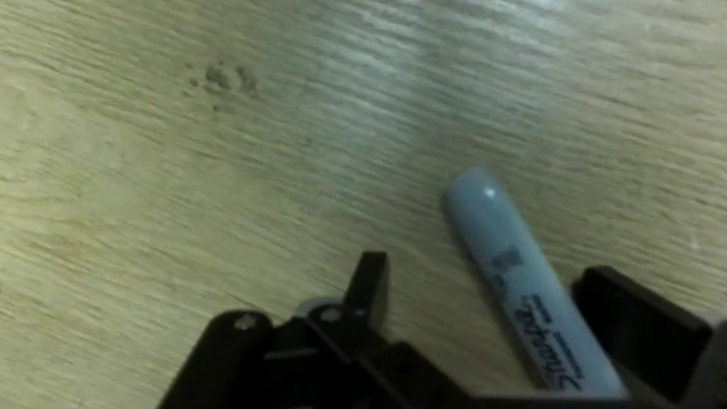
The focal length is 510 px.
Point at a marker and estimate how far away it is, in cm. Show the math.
Location: (536, 286)
Opposite edges: (502, 310), (557, 276)
Size in the image = sqrt((557 - 502)^2 + (310 - 276)^2) = 65 px
True size: about 1.8 cm
Depth = focal length * true size / size in the image = 510 * 1.8 / 65 = 14.1 cm
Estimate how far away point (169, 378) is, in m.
0.17
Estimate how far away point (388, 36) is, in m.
0.16
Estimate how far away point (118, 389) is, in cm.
17.3
